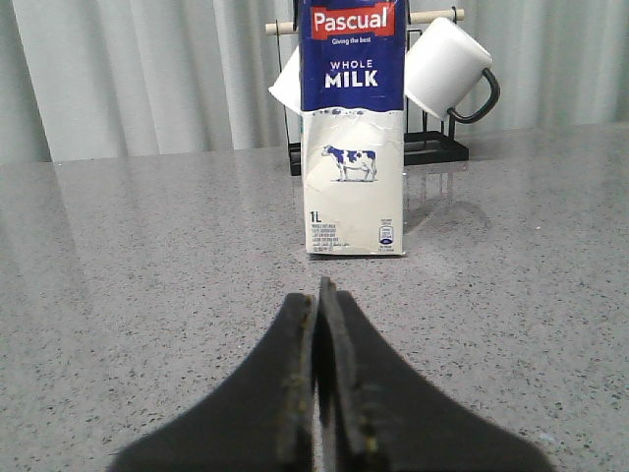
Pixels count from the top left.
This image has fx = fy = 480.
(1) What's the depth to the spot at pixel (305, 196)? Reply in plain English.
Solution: Maybe 35.8 centimeters.
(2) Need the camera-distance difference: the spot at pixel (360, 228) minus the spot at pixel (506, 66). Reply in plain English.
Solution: Just about -38.9 centimeters.
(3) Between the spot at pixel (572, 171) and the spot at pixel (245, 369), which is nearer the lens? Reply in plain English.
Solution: The spot at pixel (245, 369) is nearer.
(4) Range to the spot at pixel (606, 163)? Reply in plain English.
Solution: Close to 55.0 centimeters.
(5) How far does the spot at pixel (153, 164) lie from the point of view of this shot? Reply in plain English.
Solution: I'd say 72.6 centimeters.
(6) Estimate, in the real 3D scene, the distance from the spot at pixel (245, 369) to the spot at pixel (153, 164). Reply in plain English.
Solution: 69.2 centimeters
